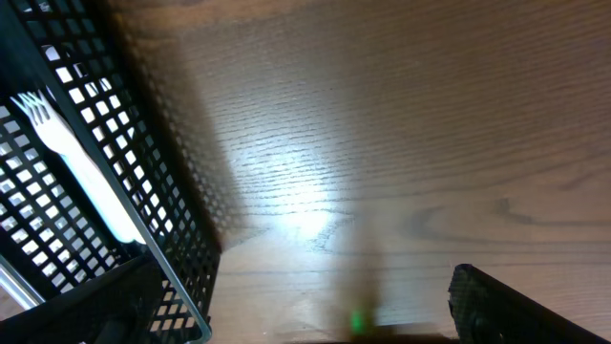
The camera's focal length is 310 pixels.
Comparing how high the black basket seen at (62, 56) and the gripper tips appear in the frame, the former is higher.
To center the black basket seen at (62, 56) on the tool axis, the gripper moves 0.137 meters left and 0.058 meters up.
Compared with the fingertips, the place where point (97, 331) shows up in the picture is lower.
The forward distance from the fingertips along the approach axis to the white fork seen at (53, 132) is 0.167 meters.
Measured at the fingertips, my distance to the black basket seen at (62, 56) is 0.186 meters.
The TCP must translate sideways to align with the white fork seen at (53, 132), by 0.204 meters left.
